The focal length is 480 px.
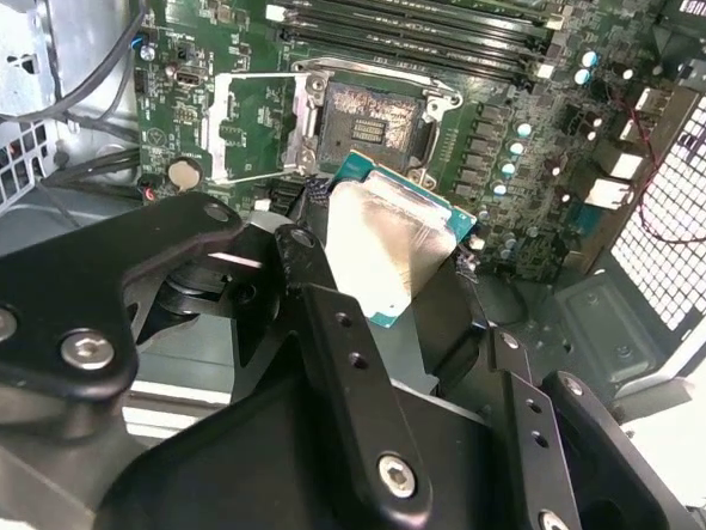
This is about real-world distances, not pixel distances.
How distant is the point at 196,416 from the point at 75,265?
0.170 meters

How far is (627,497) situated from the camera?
0.087m

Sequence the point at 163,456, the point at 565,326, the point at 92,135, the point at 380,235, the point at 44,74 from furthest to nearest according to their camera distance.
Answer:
the point at 92,135 → the point at 565,326 → the point at 44,74 → the point at 380,235 → the point at 163,456

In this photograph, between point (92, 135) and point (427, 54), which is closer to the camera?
point (427, 54)

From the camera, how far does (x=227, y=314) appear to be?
105 millimetres

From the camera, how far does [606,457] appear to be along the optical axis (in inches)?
3.70

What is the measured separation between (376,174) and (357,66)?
0.533 ft

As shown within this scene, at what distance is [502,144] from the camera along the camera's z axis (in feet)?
0.980

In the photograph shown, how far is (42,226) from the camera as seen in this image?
0.307 meters

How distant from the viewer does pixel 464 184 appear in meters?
0.310

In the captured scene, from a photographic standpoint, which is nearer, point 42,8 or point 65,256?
point 65,256

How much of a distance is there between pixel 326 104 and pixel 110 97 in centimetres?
14.1

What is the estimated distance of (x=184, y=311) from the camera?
0.099 metres

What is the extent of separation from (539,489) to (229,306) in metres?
0.070

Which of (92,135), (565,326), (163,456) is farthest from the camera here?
(92,135)

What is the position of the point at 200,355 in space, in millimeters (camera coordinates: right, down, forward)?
(-78, 46, 240)

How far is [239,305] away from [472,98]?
22.9 centimetres

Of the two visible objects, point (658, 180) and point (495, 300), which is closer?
point (658, 180)

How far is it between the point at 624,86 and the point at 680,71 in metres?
0.027

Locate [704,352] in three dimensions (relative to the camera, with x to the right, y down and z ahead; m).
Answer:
(0.162, 0.040, 0.217)

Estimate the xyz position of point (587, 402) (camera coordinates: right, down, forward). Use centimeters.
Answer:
(5.3, 3.1, 10.6)

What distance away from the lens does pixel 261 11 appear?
0.259m

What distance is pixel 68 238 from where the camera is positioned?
75 millimetres
